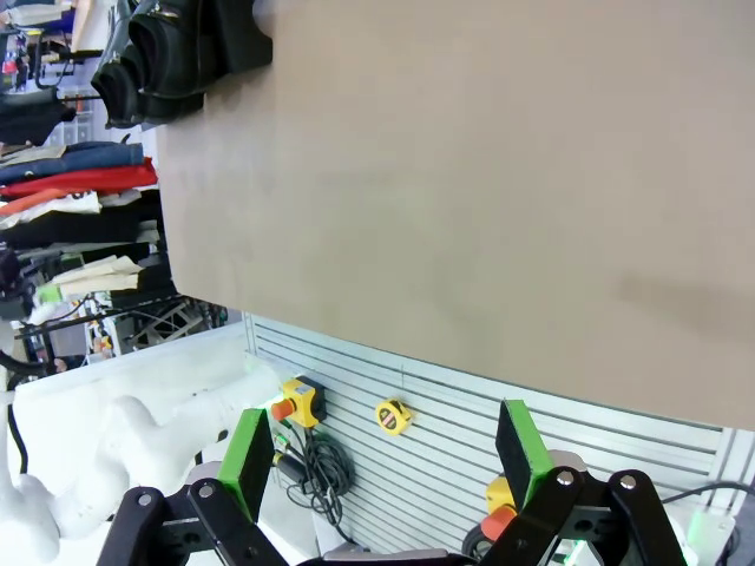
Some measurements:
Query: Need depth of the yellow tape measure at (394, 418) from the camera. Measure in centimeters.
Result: approx. 68.5 cm
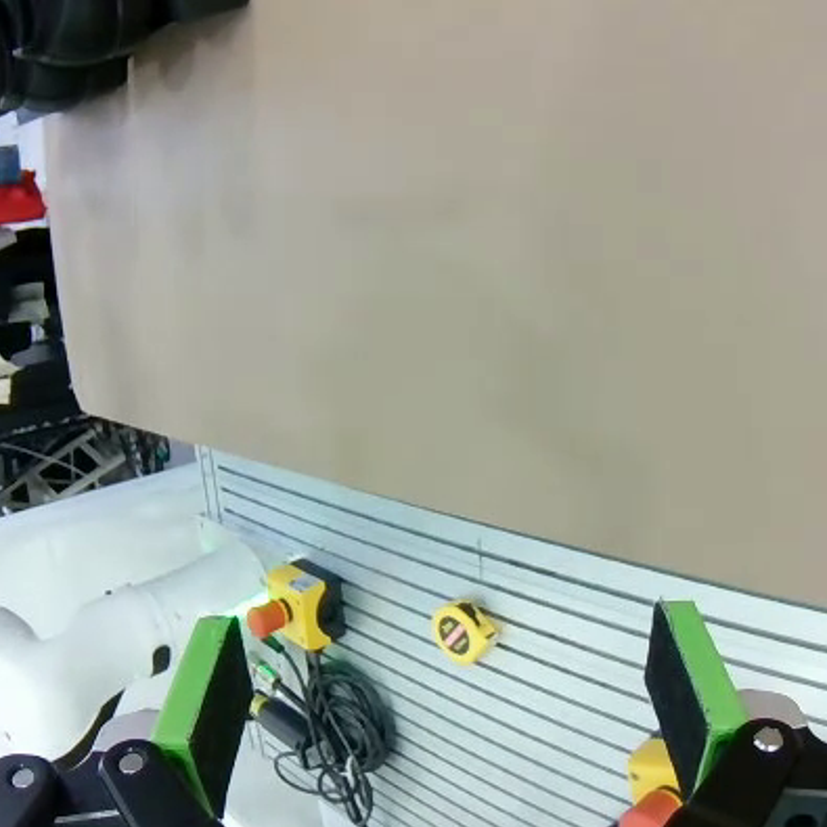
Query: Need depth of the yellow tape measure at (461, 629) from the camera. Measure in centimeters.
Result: approx. 68.3 cm
